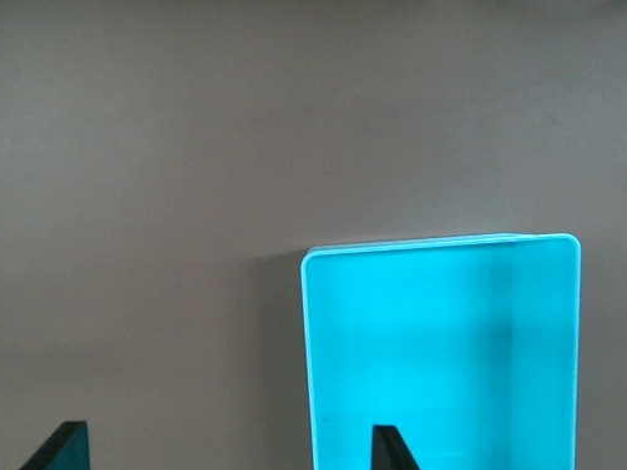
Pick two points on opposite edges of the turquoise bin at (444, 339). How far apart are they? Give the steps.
Real size: about 25.8 cm
Opposite edges: (310, 402), (575, 386)
Size in the image = sqrt((575 - 310)^2 + (402 - 386)^2) = 265 px
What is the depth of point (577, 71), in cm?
48.0
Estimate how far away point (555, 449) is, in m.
0.46
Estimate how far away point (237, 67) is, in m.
0.49
